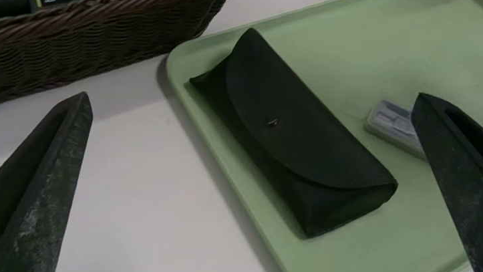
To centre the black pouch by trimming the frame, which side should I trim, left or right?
left
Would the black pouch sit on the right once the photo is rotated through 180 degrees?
no
